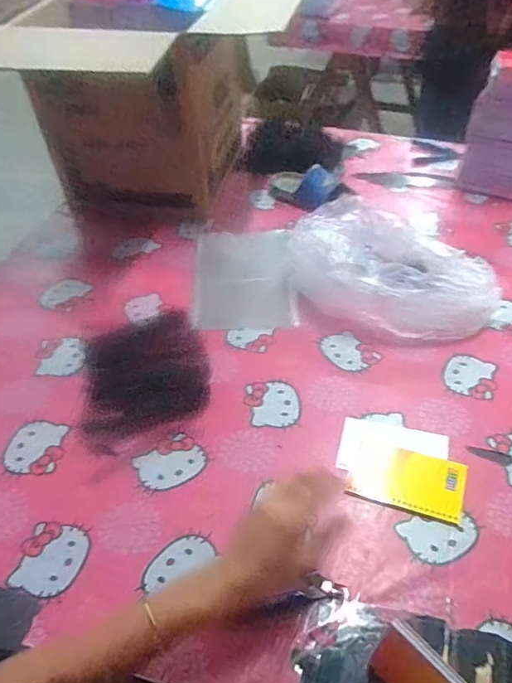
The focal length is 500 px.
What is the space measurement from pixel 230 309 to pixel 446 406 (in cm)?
36.2

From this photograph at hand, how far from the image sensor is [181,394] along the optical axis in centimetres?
67.1

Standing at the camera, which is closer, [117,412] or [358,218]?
[117,412]

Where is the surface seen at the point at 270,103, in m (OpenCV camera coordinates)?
(0.075, -1.111, 2.528)

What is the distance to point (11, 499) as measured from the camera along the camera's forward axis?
0.57 m

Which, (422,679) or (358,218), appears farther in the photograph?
(358,218)

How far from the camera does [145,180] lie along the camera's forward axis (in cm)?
97.5

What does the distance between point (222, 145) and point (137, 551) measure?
2.651ft

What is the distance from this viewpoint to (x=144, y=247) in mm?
937

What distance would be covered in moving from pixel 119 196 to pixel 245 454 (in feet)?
1.99

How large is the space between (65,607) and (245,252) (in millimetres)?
651

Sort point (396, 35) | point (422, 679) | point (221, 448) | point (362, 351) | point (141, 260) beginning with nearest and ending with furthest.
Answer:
point (422, 679) < point (221, 448) < point (362, 351) < point (141, 260) < point (396, 35)

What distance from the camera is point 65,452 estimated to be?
618mm

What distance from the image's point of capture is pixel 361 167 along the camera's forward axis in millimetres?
1135

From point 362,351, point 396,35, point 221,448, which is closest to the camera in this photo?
point 221,448

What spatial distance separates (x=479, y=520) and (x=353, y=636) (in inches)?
7.72

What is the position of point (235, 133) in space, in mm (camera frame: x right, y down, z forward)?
(-41, -438, 1141)

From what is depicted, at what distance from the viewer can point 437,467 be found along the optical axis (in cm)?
57.3

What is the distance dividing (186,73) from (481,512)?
30.53 inches

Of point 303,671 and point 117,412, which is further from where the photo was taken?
point 117,412

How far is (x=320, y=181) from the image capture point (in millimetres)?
998

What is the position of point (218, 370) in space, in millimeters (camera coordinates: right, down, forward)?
(-53, 43, 706)

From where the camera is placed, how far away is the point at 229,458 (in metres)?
0.60
